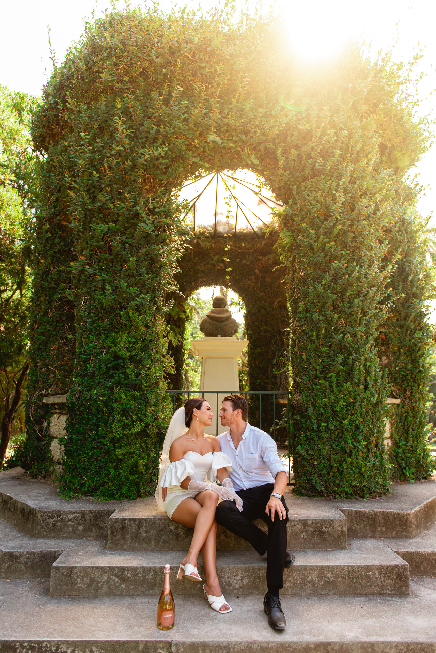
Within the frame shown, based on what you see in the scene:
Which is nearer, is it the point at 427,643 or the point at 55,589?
the point at 427,643

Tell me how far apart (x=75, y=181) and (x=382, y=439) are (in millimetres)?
4019

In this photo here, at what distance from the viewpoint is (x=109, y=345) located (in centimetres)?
415

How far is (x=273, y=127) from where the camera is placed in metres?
4.42

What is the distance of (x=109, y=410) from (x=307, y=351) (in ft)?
6.36

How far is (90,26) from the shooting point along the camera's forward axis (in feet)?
15.3

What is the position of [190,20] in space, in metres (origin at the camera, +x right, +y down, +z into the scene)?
(-0.27, -3.02, 4.41)

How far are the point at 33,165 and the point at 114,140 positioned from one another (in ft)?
12.7

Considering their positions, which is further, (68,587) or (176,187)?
(176,187)

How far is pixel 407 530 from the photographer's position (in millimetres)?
3771

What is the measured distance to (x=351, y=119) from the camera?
4523mm

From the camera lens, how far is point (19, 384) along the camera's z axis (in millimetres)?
8508

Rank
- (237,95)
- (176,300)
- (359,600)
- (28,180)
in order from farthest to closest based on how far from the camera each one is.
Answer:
(176,300) > (28,180) > (237,95) > (359,600)

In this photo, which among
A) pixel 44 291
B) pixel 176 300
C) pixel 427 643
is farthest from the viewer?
pixel 176 300

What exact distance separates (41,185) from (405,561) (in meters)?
5.14

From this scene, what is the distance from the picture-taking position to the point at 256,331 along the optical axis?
9.42 m

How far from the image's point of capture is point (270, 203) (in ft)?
26.0

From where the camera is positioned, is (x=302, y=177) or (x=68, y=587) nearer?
(x=68, y=587)

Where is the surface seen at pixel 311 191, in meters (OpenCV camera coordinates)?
(0.92, -1.33, 4.39)

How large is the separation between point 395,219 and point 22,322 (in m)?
6.38

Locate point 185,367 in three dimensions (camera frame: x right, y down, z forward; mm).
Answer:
(-811, 1028, 11125)

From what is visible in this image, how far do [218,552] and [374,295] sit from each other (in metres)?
2.69

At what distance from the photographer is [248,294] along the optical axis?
959 centimetres
